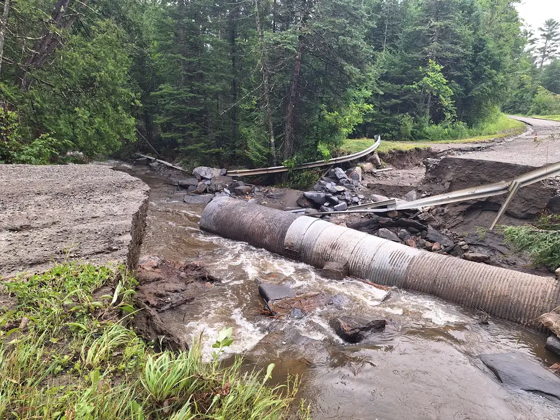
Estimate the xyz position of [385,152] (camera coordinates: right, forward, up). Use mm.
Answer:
(5457, 16297, 2962)

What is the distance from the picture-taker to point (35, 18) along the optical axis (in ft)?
32.8

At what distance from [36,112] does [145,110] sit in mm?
10491

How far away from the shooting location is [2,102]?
9.41m

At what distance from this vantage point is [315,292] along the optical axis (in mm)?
6039

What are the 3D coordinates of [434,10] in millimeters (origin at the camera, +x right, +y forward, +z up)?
(10854, 22109, 13977)

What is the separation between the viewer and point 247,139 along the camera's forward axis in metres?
15.4

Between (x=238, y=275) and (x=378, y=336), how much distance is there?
3.18 meters

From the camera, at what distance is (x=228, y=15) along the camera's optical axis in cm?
1480

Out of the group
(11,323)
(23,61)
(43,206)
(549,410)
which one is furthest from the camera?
(23,61)

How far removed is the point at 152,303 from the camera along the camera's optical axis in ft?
16.7

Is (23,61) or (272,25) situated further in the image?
(272,25)

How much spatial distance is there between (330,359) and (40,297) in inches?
131

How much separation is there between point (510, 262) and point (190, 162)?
48.9ft

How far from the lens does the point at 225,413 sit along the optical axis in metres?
2.13

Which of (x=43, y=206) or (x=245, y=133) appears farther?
(x=245, y=133)

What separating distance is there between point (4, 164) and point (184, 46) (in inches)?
464

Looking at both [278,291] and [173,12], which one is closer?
[278,291]

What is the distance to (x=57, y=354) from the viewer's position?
7.14 ft

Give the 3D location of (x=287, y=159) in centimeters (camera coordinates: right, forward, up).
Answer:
(35, 1410, 226)

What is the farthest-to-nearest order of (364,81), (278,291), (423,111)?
(423,111), (364,81), (278,291)

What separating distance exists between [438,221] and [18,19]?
14.2 metres

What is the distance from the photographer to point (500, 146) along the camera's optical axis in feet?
53.1
